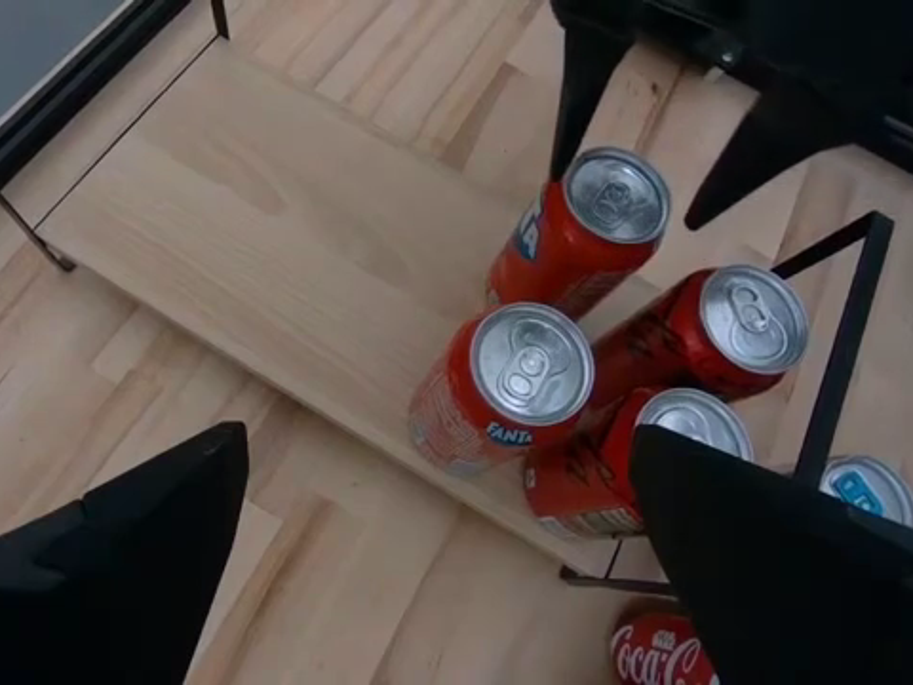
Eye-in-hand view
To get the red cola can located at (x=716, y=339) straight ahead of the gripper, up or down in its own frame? Shift down.
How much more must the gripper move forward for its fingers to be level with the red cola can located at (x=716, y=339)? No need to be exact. 17 cm from the fingertips.
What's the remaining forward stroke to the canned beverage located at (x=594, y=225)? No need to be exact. I'd say 19 cm.
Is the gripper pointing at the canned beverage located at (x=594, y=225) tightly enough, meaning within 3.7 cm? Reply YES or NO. NO.
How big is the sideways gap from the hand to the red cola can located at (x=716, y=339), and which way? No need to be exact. 14 cm right.
